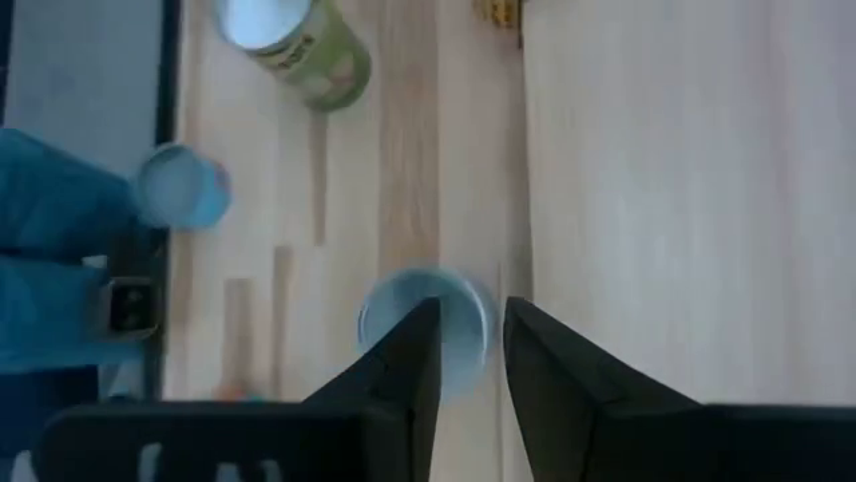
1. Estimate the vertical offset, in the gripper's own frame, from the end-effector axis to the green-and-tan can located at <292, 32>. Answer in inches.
3.2 inches up
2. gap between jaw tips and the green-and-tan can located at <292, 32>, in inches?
8.8 inches
